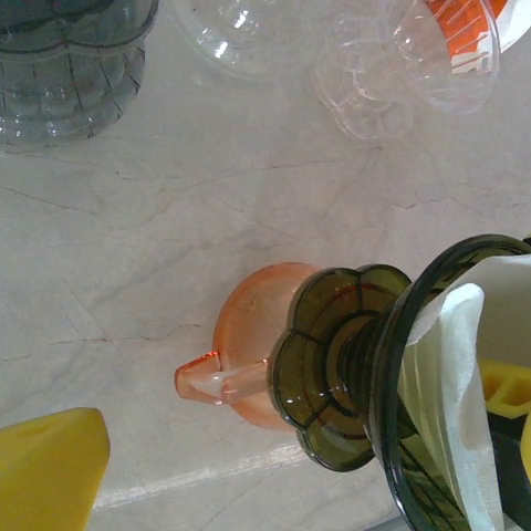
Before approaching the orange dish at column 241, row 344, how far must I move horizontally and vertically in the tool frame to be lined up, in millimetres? left 42 / down 85
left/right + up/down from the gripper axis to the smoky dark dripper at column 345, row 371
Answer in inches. right 0.6 / down 2.0
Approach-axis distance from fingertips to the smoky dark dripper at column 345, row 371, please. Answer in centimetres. 8.0
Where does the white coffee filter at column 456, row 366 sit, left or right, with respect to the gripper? right
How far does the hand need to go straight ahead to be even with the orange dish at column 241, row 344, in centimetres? 14.8
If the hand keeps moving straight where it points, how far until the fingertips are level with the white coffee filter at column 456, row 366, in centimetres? 1.6
